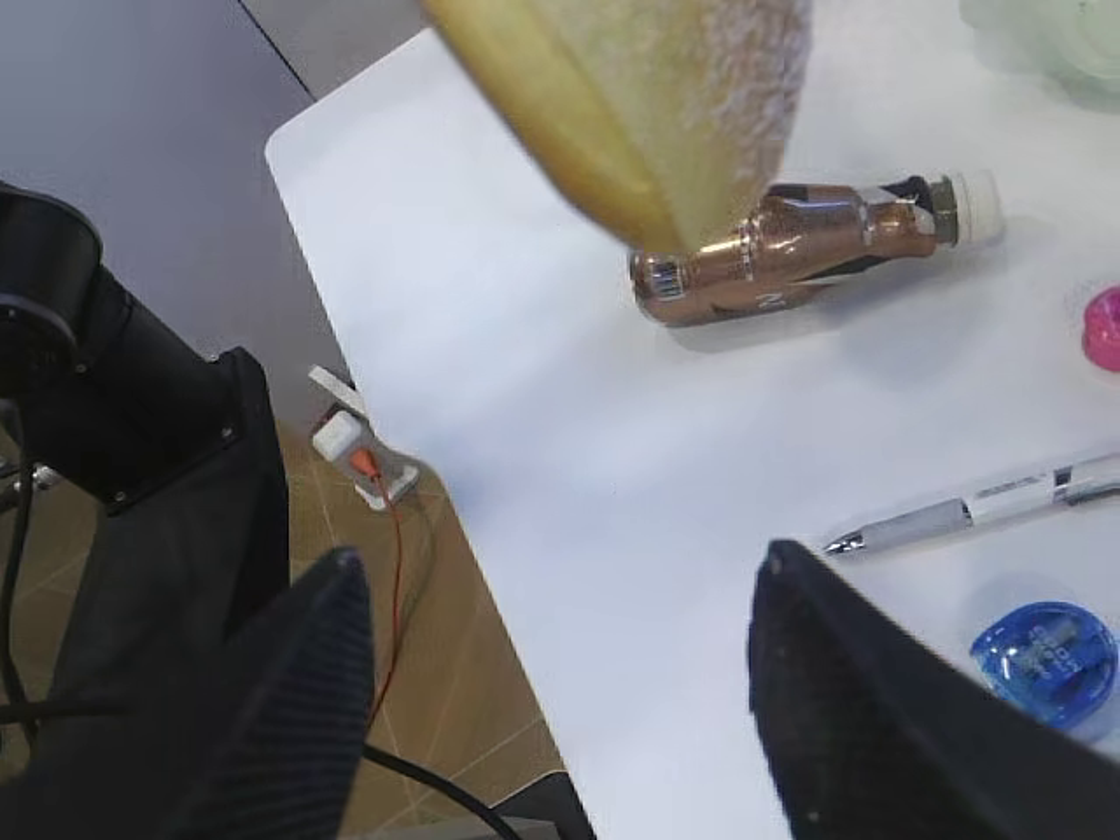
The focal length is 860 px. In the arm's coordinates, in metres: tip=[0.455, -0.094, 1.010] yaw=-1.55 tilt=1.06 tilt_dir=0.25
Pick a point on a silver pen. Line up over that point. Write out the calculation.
Silver pen: pixel (1091, 480)
Going straight down, the gripper lands at: (801, 802)
Gap right in the picture: about 0.123 m
Gap up in the picture: about 0.099 m
Picture right, in the arm's axes = (cos(yaw), sin(yaw)) = (cos(-1.55), sin(-1.55)) = (0.021, -1.000)
Picture up, in the arm's axes = (-sin(yaw), cos(yaw)) = (1.000, 0.021)
Move = gap right * picture right + gap up * picture up = 0.123 * (0.021, -1.000) + 0.099 * (1.000, 0.021) = (0.102, -0.121) m
New position = tip + move = (0.455, -0.094) + (0.102, -0.121) = (0.557, -0.215) m
Length of the move = sqrt(0.102^2 + (-0.121)^2) = 0.158 m
Lined up before moving (within 0.02 m)? 0.158 >= 0.02, so no
